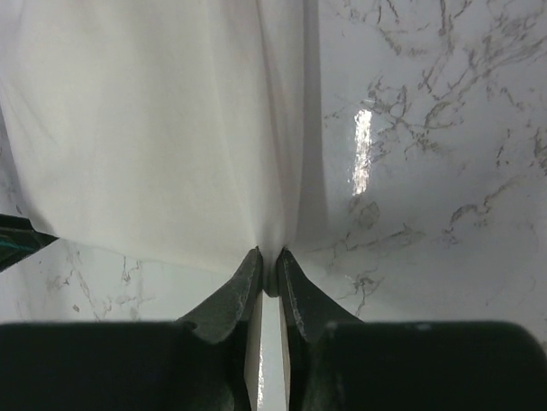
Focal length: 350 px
Say the depth of pixel x=429, y=375. (in millimetres)
Answer: 31 millimeters
Looking at this photo, would you say pixel x=117, y=306 is nearer to the camera than pixel x=52, y=119?
[A] Yes
[B] No
Answer: [B]
pixel x=234, y=96 or pixel x=469, y=58 nearer to camera
[A] pixel x=234, y=96
[B] pixel x=469, y=58
Answer: [B]
Need to know the nearer one: pixel x=114, y=59 or pixel x=288, y=84.
[A] pixel x=288, y=84
[B] pixel x=114, y=59
Answer: [A]
Pixel x=234, y=96 and pixel x=52, y=119: distance?
[A] 140 millimeters
[B] 229 millimeters
[C] 374 millimeters
Answer: [A]
